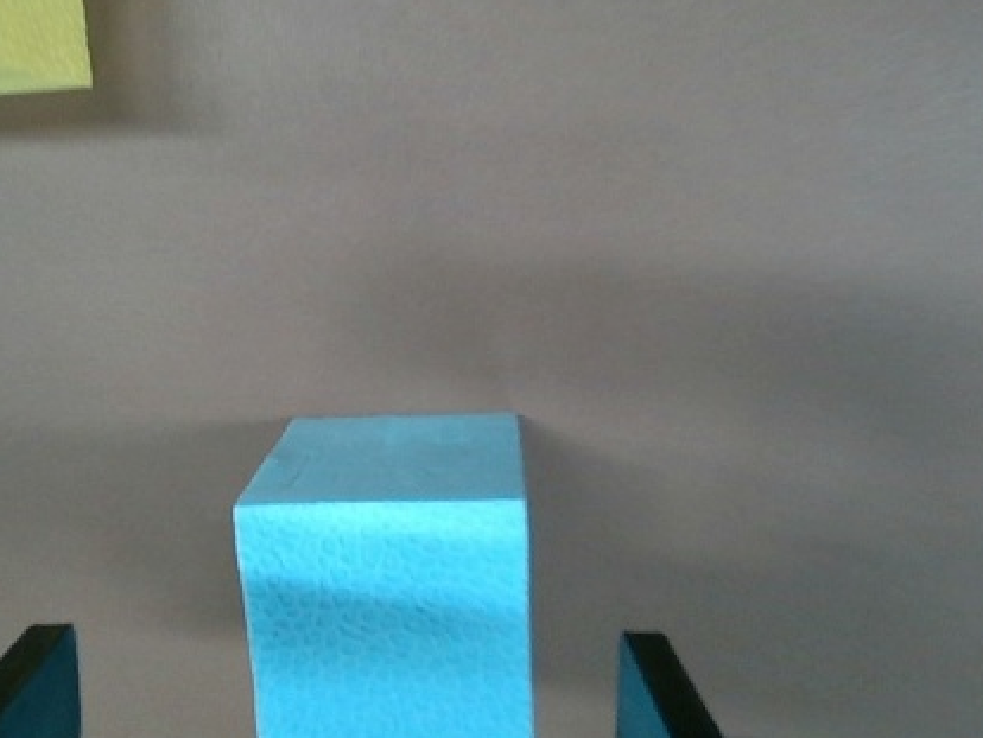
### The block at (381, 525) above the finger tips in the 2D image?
yes

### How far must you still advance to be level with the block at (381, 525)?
1.9 centimetres

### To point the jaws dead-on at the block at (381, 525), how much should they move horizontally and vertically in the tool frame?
right 0.4 centimetres, up 1.7 centimetres

